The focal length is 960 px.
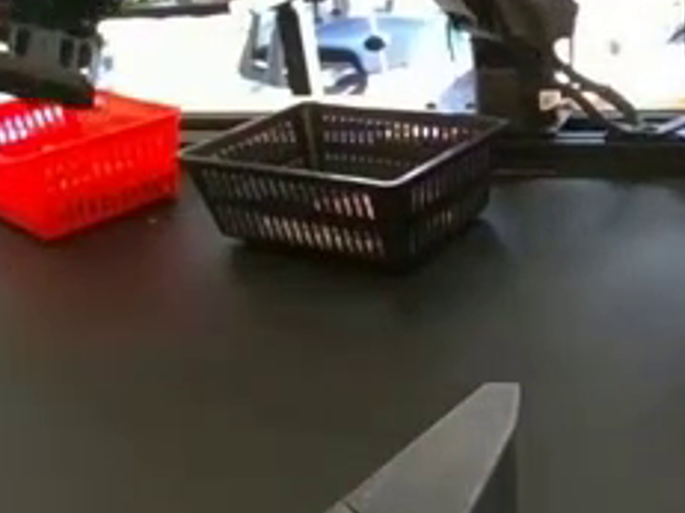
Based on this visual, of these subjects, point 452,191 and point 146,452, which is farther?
point 452,191

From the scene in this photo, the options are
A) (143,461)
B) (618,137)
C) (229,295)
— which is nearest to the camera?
(143,461)

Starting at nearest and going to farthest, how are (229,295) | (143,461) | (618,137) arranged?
(143,461)
(229,295)
(618,137)

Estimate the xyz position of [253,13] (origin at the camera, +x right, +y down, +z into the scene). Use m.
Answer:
(-0.182, -0.523, 2.138)

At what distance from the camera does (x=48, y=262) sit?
1.938 feet

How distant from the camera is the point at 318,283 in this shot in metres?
0.51

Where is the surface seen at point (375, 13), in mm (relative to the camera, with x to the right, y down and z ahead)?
(96, -659, 2636)

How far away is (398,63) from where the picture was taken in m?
2.67

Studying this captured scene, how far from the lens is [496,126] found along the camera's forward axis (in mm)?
541

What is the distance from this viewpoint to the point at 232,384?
1.408ft

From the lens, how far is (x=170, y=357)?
18.20 inches

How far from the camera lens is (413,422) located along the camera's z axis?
377 mm

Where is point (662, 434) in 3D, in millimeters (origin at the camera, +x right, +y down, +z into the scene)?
(117, 66, 339)

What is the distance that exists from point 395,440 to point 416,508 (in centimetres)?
29.9

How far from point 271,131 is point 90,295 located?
0.494ft

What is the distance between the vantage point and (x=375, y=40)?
8.629ft

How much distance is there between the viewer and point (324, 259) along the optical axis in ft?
1.74

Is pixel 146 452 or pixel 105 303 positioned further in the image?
pixel 105 303

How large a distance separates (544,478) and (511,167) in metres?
0.32

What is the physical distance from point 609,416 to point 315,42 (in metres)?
2.21

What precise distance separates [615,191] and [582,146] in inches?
1.69

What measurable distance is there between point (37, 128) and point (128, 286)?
0.25 meters

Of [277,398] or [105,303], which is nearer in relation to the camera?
[277,398]
